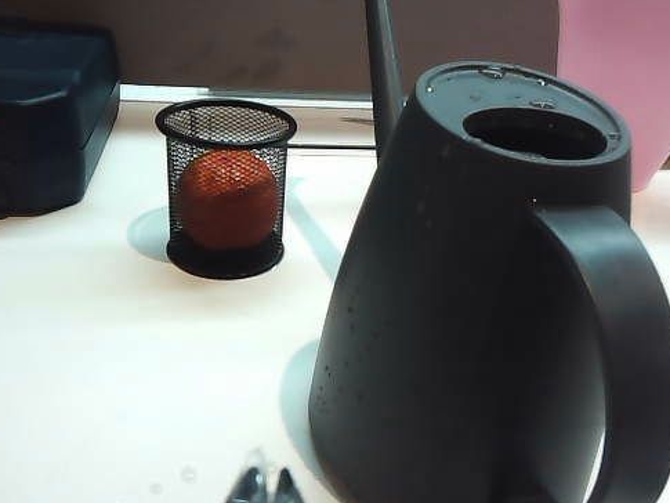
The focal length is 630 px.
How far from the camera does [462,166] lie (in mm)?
210

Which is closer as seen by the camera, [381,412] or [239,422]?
[381,412]

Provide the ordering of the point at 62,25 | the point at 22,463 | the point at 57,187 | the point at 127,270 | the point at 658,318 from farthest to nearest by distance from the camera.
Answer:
the point at 62,25 > the point at 57,187 > the point at 127,270 > the point at 22,463 > the point at 658,318

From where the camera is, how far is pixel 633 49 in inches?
20.70

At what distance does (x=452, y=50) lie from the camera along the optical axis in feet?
2.436

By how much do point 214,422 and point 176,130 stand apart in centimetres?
19.8

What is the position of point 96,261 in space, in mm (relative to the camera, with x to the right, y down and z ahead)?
(-163, 7, 427)

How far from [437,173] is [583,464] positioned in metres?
0.136

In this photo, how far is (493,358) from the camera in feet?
0.718

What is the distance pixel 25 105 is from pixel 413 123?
32.2 cm

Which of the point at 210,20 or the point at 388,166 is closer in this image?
the point at 388,166

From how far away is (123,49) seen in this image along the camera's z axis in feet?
2.236

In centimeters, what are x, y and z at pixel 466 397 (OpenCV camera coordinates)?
(4.7, 5.2, 22.7)

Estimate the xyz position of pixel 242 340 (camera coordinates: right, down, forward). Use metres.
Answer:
(-0.054, 0.052, 0.369)

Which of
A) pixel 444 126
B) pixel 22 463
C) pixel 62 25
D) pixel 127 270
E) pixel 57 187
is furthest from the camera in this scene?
pixel 62 25

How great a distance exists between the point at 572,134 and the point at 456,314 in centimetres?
8.3

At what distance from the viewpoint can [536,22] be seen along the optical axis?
0.740 meters

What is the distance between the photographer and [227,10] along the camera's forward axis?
0.677m

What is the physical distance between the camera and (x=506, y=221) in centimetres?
20.6

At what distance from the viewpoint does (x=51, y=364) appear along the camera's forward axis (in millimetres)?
338

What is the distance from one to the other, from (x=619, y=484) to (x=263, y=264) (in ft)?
0.957

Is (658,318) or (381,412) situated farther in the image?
(381,412)

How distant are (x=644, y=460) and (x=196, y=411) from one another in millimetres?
211
